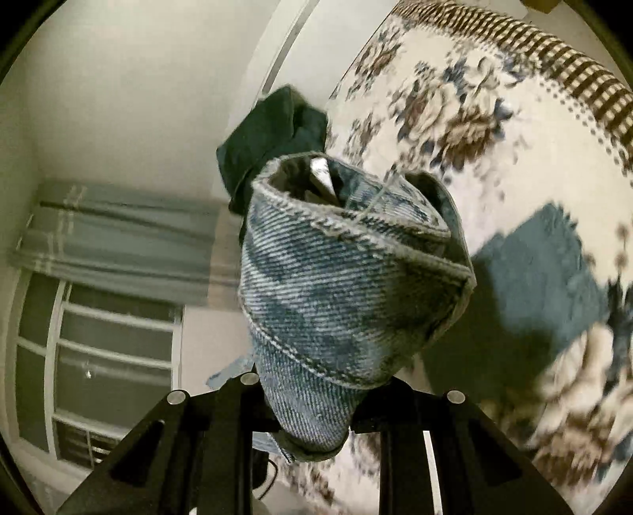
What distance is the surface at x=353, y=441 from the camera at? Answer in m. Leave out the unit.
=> 0.525
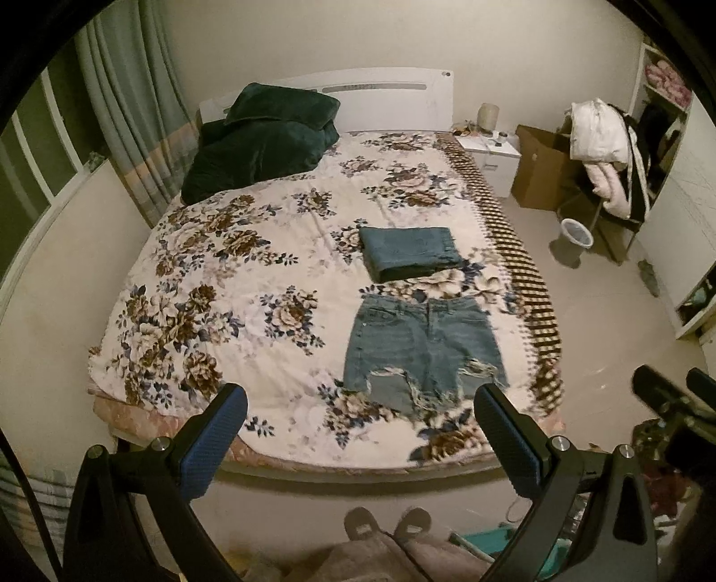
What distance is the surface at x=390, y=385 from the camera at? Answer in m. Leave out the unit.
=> 0.693
